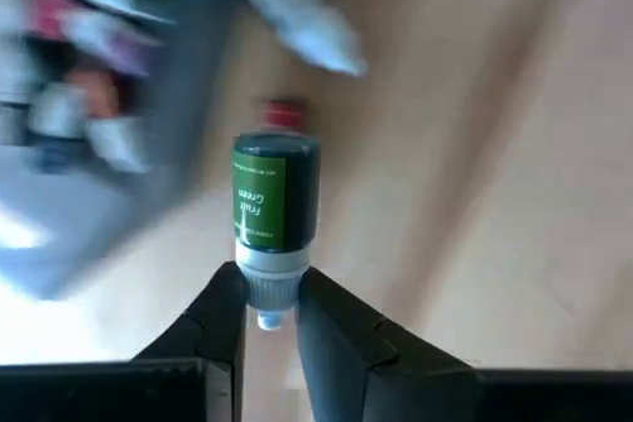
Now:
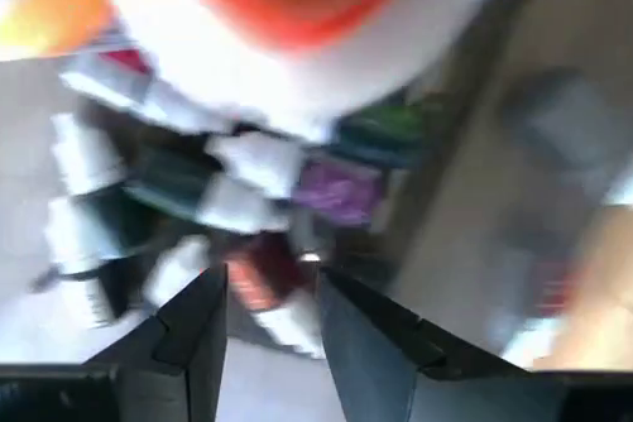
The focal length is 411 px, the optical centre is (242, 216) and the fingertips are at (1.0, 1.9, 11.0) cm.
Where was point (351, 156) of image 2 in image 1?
[141, 30]
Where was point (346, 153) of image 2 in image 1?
[139, 29]
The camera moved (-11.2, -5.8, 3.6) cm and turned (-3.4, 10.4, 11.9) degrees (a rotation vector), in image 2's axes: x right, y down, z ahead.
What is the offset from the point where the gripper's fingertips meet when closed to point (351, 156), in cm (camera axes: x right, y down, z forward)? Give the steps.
In image 1: (141, 30)
Lens distortion: small
Corrected for the turn = (141, 30) rotated by (3.4, -10.4, -11.9) degrees = (9, 20)
Shift in x = 9 - 351 = -342 px
Pixels from centre = 9 - 242 = -233 px
Depth = (focal length * move right - pixels from centre * move ahead) / shift = (411 * (-11.2) - (-233) * 3.6) / (-342) = (-4603.2 - (-838.8)) / (-342) = -3764.4 / (-342) = 11.0 cm
Right of the camera = (x - centre x) * depth / focal length = (351 - 242) * 11.0 / 411 = 2.9 cm
Down from the camera = (y - centre y) * depth / focal length = (156 - 216) * 11.0 / 411 = -1.6 cm
From the fingertips = (right, down, depth) - fingertips = (2.9, -1.6, 11.0) - (1.0, 1.9, 11.0) = (1.9, -3.5, 0.0) cm
Is that point where the fingertips would close? no
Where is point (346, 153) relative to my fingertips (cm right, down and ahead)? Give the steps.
In image 1: (139, 29)
Lens distortion: small
Corrected for the turn = (139, 29) rotated by (3.4, -10.4, -11.9) degrees = (7, 20)
Shift in x = 7 - 346 = -339 px
Pixels from centre = 7 - 242 = -235 px
Depth = (focal length * move right - pixels from centre * move ahead) / shift = (411 * (-11.2) - (-235) * 3.6) / (-339) = (-4603.2 - (-846)) / (-339) = -3757.2 / (-339) = 11.1 cm
Right of the camera = (x - centre x) * depth / focal length = (346 - 242) * 11.1 / 411 = 2.8 cm
Down from the camera = (y - centre y) * depth / focal length = (153 - 216) * 11.1 / 411 = -1.7 cm
From the fingertips = (right, down, depth) - fingertips = (2.8, -1.7, 11.1) - (1.0, 1.9, 11.0) = (1.8, -3.6, 0.1) cm
Is that point where the fingertips would close? no
